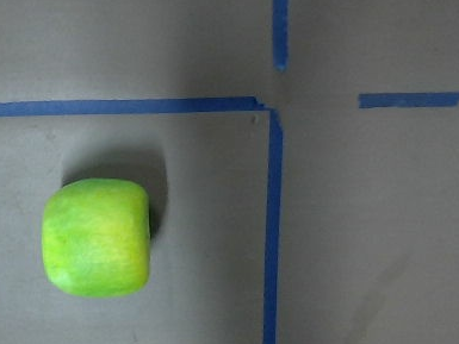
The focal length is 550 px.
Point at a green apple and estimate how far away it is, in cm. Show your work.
Pixel: (95, 233)
Edge pixels: (95, 179), (95, 295)
Size in pixels = 295 - 179 = 116 px
True size ≈ 7.4 cm
Distance = focal length · true size / size in pixels = 550 · 7.4 / 116 = 35.1 cm
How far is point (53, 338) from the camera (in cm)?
43.3
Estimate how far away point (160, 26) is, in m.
0.365
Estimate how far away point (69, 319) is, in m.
0.428
